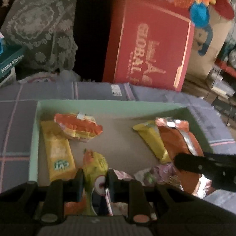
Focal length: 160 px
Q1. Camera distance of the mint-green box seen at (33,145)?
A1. about 243 millimetres

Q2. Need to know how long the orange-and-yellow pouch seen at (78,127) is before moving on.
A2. about 80 millimetres

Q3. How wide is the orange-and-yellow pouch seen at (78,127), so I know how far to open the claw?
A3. about 46 millimetres

